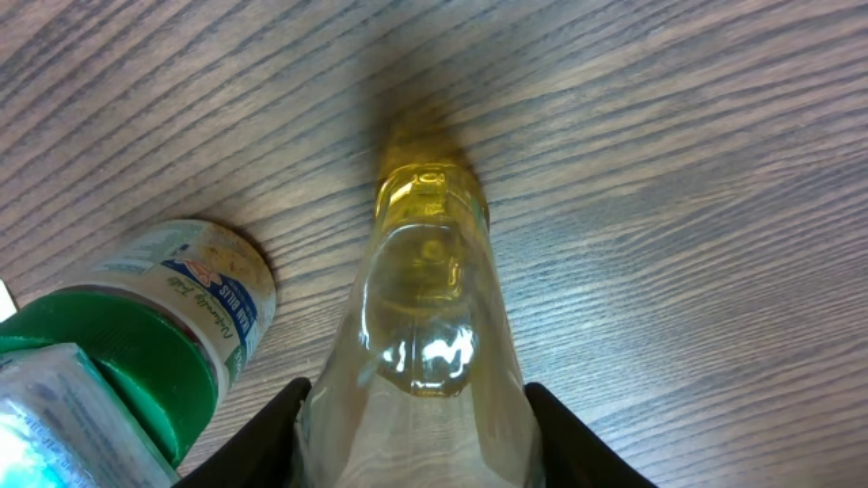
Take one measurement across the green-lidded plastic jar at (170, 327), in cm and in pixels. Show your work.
True size ~ 5.8 cm
Endpoints: (86, 272), (239, 373)
Apparent size = sqrt((239 - 86)**2 + (373 - 272)**2) = 183 px
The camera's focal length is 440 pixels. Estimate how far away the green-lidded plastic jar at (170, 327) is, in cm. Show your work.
Depth = focal length * true size / apparent size = 440 * 5.8 / 183 = 13.9 cm
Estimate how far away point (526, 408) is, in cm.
7.8
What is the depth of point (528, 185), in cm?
17.7
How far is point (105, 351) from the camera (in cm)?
11.5
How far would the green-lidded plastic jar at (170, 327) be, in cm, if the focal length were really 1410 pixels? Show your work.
Depth = focal length * true size / apparent size = 1410 * 5.8 / 183 = 44.7 cm
